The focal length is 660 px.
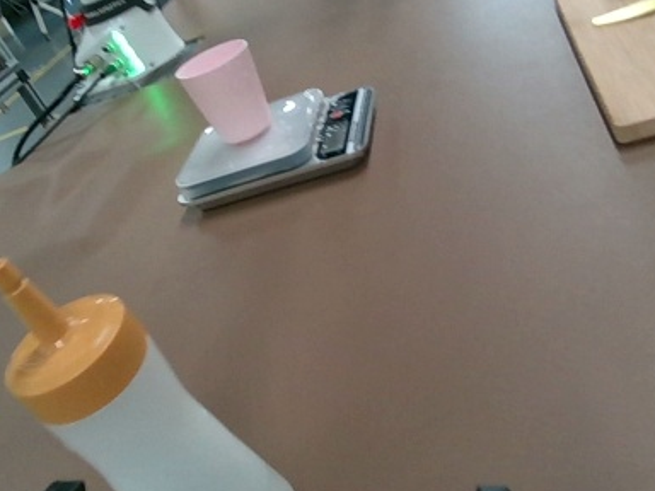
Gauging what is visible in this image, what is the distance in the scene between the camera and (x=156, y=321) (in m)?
0.543

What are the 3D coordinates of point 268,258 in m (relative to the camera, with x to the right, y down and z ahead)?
(-0.049, 0.011, 0.554)

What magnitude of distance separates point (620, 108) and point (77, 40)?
1.015 meters

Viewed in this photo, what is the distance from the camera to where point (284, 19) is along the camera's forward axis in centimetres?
115.3

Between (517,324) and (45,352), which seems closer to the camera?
(45,352)

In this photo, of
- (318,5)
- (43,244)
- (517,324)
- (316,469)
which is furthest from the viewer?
(318,5)

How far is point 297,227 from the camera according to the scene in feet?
1.884

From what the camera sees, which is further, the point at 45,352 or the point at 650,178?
the point at 650,178

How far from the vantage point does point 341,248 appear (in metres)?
0.524

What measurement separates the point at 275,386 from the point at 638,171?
0.289 metres

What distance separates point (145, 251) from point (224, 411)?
273mm

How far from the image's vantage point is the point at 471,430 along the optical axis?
341mm

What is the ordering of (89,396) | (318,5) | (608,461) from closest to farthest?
(89,396)
(608,461)
(318,5)

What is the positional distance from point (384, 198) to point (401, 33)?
394 mm

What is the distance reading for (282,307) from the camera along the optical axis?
492 mm

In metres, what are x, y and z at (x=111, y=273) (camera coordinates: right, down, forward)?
(-0.210, 0.028, 0.642)

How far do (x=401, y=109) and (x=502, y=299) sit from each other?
1.071 ft

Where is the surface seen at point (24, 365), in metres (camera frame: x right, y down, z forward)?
(-0.113, 0.045, 0.244)

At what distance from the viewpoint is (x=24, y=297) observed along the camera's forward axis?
0.754 ft

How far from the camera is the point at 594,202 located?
0.449 m

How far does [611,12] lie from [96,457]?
0.608 metres

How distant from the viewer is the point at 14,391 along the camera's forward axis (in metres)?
0.239

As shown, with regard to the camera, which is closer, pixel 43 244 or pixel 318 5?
pixel 43 244
